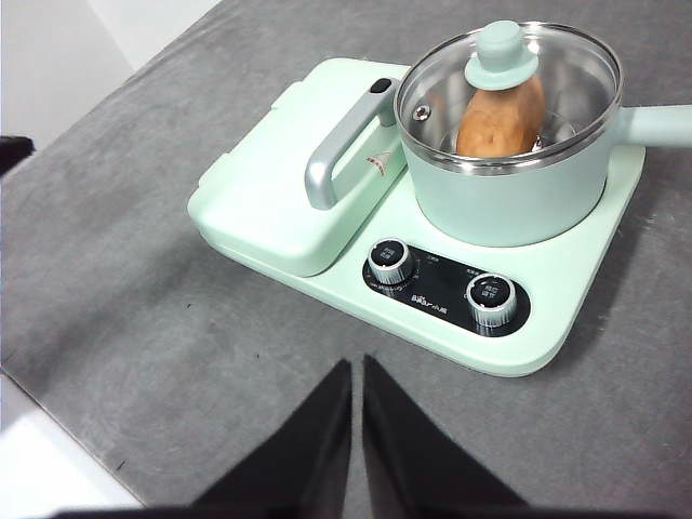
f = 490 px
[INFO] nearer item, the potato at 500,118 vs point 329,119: The potato at 500,118
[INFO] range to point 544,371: 14.5 inches
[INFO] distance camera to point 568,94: 14.1 inches
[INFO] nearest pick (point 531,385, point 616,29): Point 531,385
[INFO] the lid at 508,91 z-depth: 13.5 inches
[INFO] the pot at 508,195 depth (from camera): 13.1 inches
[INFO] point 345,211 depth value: 16.1 inches
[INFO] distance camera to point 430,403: 14.8 inches
